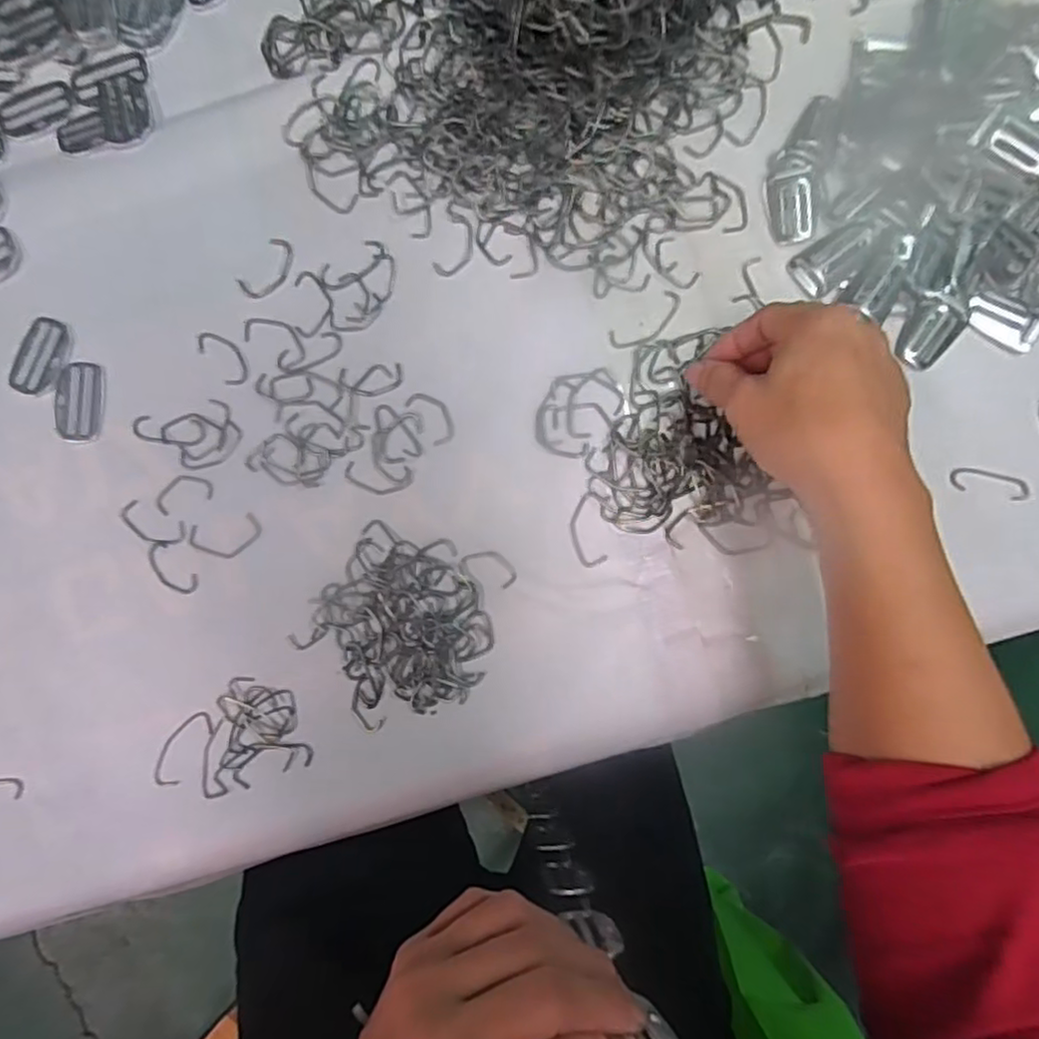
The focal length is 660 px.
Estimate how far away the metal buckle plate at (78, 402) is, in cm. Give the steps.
Edges: (78, 361), (78, 442)
Actual span ≈ 4.7 cm
Span in pixels = 442 - 361 = 81 px
Depth = focal length × actual span / span in pixels = 660 × 4.7 / 81 = 38.3 cm
